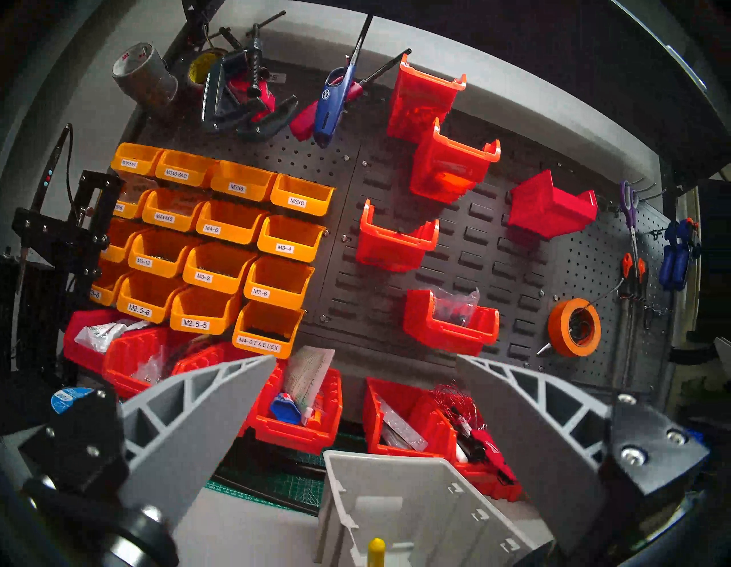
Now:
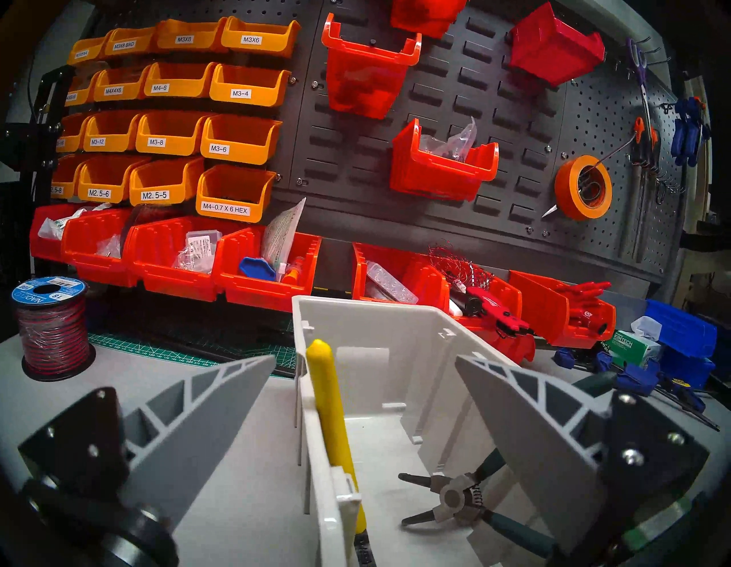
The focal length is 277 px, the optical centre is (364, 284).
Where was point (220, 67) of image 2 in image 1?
[267, 220]
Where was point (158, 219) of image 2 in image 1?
[198, 350]
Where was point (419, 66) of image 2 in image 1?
hidden
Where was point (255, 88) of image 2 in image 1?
[297, 245]
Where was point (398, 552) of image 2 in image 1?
out of view
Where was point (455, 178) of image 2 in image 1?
[462, 340]
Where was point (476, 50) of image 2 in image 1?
[480, 211]
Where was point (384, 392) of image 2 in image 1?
[395, 534]
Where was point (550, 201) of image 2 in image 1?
[544, 340]
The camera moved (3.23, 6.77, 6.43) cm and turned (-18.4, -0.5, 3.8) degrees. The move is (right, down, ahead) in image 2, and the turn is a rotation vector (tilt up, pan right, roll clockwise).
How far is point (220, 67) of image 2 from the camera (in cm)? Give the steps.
In image 1: (267, 220)
Lens distortion: too large to triangulate
Depth by eye ~ 31.5 cm
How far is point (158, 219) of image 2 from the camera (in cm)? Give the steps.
In image 1: (198, 350)
Lens distortion: too large to triangulate
Depth by eye ~ 32.0 cm
